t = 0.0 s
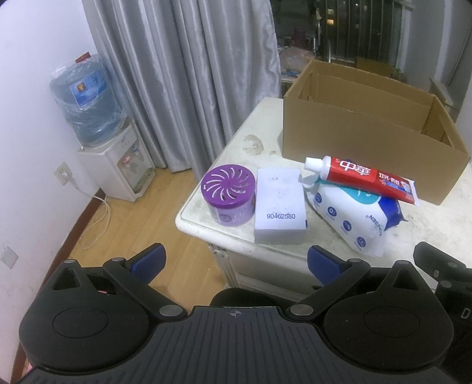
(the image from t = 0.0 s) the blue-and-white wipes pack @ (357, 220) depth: 20.4 centimeters
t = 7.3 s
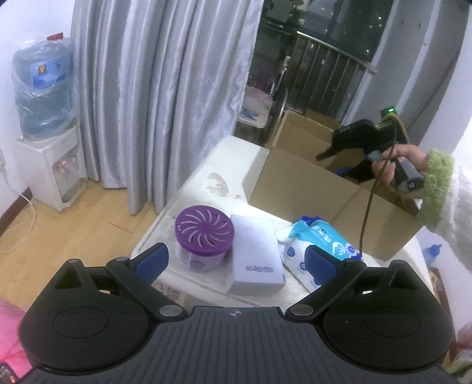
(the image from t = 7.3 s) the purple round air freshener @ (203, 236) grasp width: 5.7 centimeters
